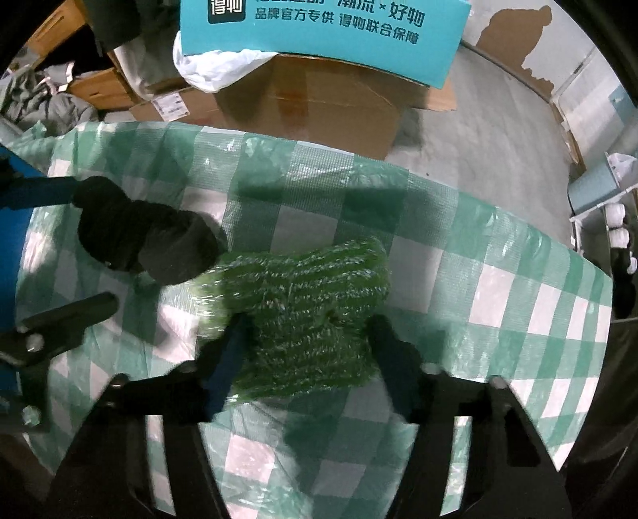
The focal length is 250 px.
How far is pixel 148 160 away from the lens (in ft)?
0.402

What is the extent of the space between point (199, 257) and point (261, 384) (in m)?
0.066

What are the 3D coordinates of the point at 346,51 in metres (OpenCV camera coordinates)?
(0.043, -0.233, 0.203)

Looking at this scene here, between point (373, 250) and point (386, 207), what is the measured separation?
0.98 inches

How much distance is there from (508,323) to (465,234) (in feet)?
0.223

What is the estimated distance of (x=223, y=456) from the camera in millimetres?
110

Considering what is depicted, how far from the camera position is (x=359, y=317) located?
0.108 meters

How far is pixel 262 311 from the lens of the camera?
0.350 ft

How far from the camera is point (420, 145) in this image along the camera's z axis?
1.796 ft

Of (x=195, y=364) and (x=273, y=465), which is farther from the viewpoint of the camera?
(x=273, y=465)

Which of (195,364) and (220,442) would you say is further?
(220,442)

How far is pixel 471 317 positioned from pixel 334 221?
3.80 inches

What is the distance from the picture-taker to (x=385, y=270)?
0.107 m

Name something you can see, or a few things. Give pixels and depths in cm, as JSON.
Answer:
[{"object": "brown cardboard box", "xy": [319, 108], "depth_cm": 32.9}, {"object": "green-and-white checked tablecloth", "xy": [499, 288], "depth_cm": 11.5}]

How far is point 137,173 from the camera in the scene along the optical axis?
0.406 feet

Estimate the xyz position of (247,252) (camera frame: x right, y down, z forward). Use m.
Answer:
(-0.029, -0.003, 0.114)

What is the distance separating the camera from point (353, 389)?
118 mm
